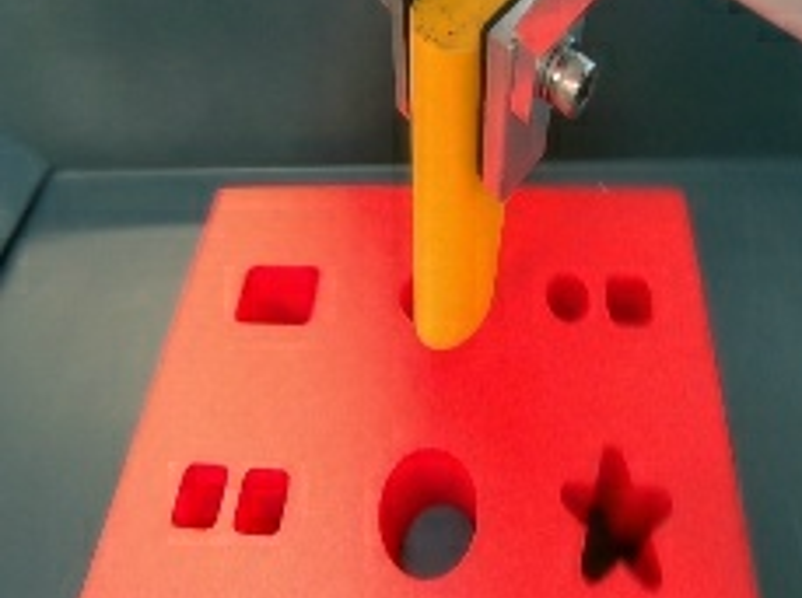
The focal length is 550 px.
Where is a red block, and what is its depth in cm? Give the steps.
Position in the image: (579, 435)
Opposite edges: (138, 435), (726, 435)
Apparent size = 726 − 138 = 588 px
Physical size ≈ 22.8 cm
Depth = focal length × physical size ÷ apparent size = 550 × 22.8 ÷ 588 = 21.3 cm
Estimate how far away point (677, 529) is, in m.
0.185
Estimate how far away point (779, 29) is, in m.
0.288
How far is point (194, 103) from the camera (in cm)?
33.9
